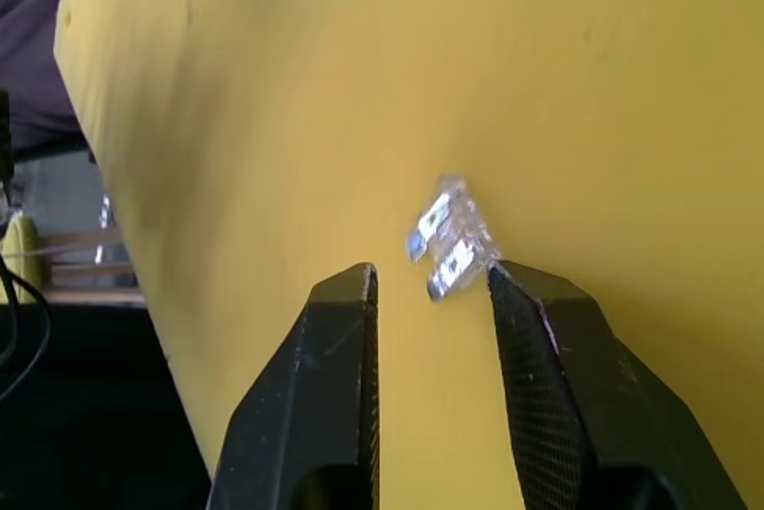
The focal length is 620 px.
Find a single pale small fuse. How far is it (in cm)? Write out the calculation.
Pixel: (443, 245)
Edge pixels: (431, 205), (469, 283)
Span in the image = sqrt((469 - 431)^2 + (283 - 205)^2) = 87 px
Actual span ≈ 1.8 cm
Distance = focal length * actual span / span in the image = 620 * 1.8 / 87 = 12.8 cm
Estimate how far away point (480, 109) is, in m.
0.118
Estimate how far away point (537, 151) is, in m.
0.107
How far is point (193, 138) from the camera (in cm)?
24.6
